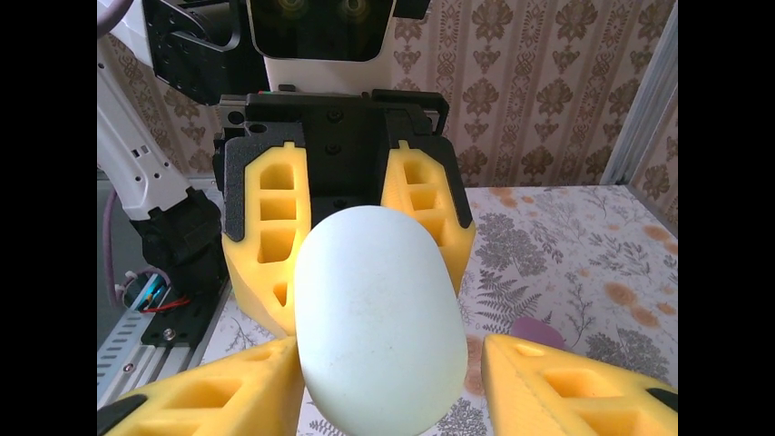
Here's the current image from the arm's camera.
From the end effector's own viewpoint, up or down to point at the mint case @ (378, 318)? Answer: Up
